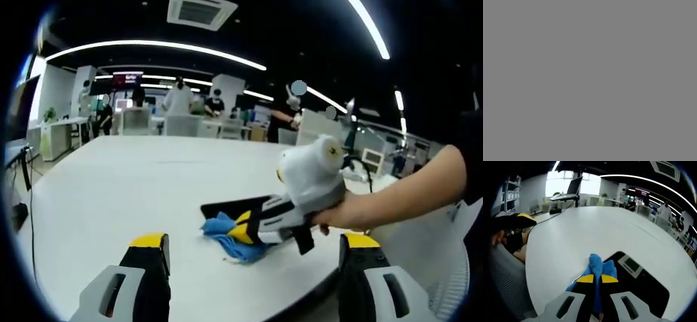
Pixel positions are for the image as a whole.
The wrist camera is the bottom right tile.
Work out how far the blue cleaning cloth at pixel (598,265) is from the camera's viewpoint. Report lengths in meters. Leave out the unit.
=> 0.12
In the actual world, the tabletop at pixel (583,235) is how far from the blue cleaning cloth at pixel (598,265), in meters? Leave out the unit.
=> 0.15
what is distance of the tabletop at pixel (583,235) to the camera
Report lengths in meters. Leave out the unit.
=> 0.24
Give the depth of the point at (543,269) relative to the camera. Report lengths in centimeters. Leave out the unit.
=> 12
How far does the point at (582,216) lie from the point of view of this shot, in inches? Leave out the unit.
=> 15
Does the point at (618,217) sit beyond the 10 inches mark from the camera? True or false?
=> true
